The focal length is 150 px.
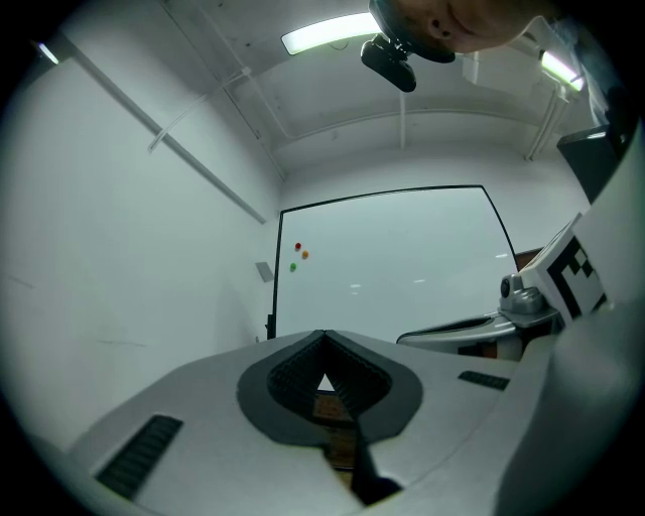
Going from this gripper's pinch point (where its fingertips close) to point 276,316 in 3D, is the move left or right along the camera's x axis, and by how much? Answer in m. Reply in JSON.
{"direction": "left", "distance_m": 0.218}

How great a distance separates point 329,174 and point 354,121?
0.721 meters

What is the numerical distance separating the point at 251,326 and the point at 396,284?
124.5 cm

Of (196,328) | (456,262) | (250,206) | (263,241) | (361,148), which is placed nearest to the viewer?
(456,262)

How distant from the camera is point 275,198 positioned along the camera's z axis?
182.0 centimetres

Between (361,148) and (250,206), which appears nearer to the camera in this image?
(250,206)

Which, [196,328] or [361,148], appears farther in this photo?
[361,148]

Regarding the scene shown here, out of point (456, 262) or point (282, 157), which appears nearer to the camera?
point (456, 262)

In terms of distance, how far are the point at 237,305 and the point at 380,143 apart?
2.435m

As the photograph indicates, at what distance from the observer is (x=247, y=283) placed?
1.284 m

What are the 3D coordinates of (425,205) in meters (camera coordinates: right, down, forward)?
(0.491, -0.254, 0.628)

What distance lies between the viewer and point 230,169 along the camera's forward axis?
1.136 metres

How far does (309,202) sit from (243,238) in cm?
86.7

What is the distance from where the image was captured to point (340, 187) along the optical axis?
166.7 centimetres

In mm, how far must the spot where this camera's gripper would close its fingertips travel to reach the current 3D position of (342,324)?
499

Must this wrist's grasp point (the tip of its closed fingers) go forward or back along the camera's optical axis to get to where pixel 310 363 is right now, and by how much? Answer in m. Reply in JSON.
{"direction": "back", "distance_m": 0.027}

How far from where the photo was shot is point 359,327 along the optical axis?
0.540 metres

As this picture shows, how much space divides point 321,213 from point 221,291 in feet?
3.076

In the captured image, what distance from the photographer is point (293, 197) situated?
185.6 centimetres

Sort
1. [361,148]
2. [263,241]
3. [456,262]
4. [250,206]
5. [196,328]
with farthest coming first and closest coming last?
[361,148] → [263,241] → [250,206] → [196,328] → [456,262]

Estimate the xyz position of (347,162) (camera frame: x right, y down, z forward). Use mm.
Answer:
(312, -1249, 1789)

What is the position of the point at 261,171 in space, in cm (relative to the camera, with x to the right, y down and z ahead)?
(-72.5, -101.3, 157.4)

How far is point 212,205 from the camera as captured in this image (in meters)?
1.013

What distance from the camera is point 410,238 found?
0.599 m

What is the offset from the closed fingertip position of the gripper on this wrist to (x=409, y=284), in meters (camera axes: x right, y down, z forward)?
(0.327, 0.051, 0.430)

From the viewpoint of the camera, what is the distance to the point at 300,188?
1866mm

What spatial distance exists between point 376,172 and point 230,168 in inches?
60.77
